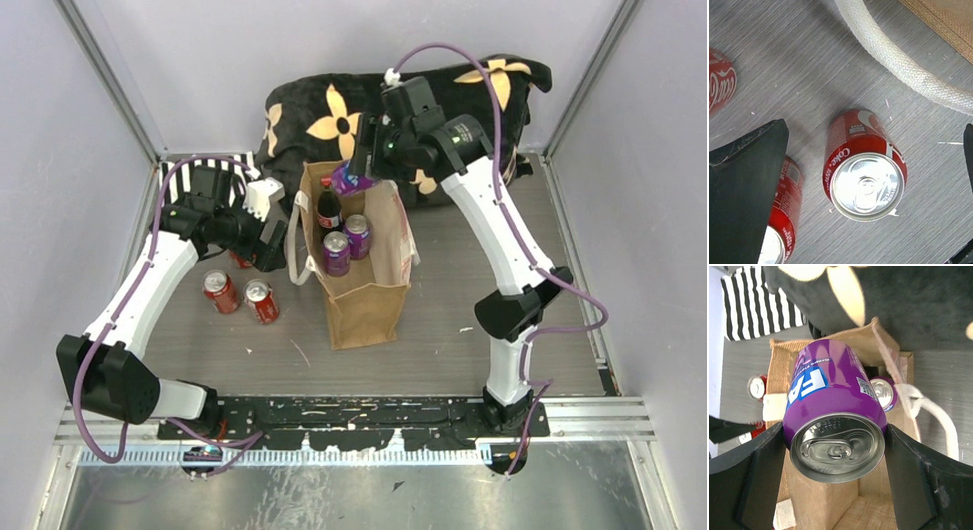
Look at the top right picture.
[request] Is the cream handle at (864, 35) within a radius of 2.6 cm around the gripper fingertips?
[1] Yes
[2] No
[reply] 2
